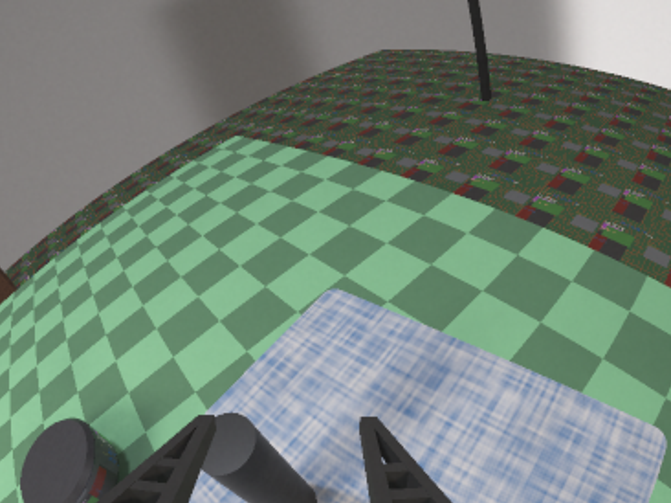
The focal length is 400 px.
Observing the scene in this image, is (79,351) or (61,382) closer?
(61,382)

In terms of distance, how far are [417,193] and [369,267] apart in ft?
0.381

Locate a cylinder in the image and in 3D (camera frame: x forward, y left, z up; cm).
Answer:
(257, 472), at (13.7, 3.1, -8.6)

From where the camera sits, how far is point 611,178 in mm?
1831

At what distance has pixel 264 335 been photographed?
0.984 ft

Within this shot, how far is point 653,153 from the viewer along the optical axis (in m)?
1.956

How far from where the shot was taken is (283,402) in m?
0.245

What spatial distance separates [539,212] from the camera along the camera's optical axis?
174.5 cm

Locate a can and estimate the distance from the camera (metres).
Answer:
[66,472], 0.195 metres

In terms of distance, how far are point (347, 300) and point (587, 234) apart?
1679mm

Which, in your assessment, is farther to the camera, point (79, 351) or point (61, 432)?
point (79, 351)

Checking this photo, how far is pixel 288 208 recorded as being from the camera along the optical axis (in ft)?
1.460

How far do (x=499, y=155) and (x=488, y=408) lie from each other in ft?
7.657

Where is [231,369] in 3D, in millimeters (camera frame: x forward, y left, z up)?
(280, 77, -86)

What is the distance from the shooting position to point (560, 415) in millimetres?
189

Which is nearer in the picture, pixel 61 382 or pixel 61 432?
pixel 61 432

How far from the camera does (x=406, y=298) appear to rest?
293mm

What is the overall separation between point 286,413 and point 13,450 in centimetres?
29.4

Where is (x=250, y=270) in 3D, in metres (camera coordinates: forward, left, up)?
(0.371, 0.080, -0.017)
